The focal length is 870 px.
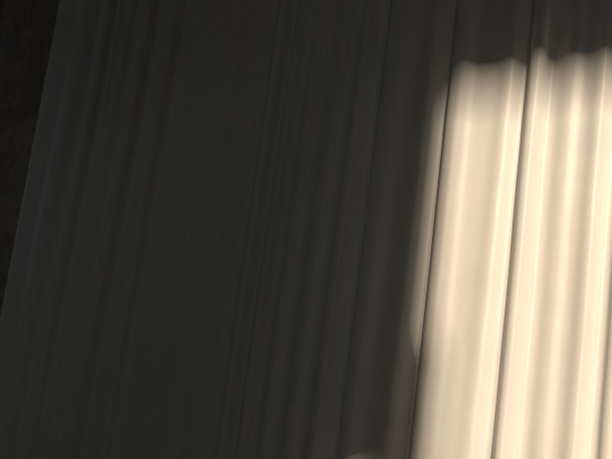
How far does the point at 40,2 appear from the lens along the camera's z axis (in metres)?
9.26

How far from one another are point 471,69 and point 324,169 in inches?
50.8

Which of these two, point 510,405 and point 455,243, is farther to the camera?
point 455,243

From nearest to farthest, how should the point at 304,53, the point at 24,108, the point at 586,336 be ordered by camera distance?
1. the point at 586,336
2. the point at 304,53
3. the point at 24,108

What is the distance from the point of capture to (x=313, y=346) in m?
6.42

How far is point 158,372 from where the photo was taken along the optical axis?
7018 millimetres

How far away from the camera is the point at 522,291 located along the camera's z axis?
574cm

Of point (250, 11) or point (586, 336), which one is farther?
point (250, 11)

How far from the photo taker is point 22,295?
800 centimetres

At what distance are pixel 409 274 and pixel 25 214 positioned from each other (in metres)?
3.93

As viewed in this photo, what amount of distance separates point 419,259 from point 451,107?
3.65ft

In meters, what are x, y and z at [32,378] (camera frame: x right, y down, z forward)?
(-2.44, 1.32, 7.75)

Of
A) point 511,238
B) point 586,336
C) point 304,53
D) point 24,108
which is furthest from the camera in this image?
point 24,108

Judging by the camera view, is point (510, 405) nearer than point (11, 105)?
Yes

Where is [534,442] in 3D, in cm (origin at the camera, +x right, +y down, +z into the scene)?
(146, 136, 543)

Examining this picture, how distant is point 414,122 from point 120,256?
2.82 metres

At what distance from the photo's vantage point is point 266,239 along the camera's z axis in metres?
6.83

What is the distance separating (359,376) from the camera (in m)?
6.12

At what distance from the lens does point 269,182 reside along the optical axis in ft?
23.2

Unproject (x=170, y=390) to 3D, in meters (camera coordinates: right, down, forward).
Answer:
(-1.08, 1.28, 6.89)

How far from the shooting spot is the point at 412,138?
257 inches

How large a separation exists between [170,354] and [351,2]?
312 cm

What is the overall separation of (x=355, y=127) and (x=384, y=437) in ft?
7.73
